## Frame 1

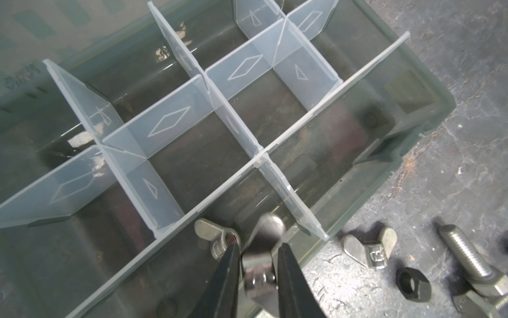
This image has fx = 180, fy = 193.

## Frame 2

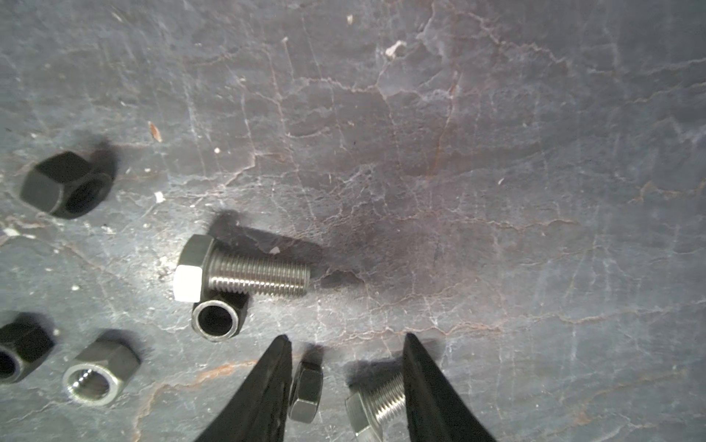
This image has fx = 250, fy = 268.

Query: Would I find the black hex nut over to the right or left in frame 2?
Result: Left.
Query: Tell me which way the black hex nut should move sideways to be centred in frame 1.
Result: Left.
